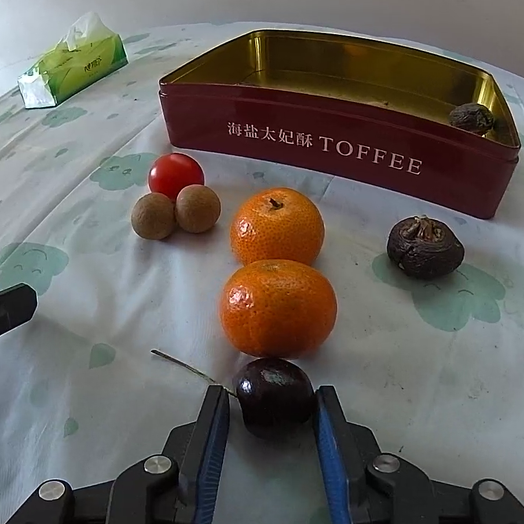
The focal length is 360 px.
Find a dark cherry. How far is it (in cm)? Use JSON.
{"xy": [275, 396], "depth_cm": 11.0}
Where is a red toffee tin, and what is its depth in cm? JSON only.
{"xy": [330, 155], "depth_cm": 19.7}
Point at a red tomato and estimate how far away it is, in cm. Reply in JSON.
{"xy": [175, 174], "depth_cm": 17.8}
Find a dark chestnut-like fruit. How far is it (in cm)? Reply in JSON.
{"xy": [425, 248], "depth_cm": 14.7}
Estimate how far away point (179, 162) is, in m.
0.18
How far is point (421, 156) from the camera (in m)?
0.17
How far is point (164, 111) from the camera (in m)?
0.22
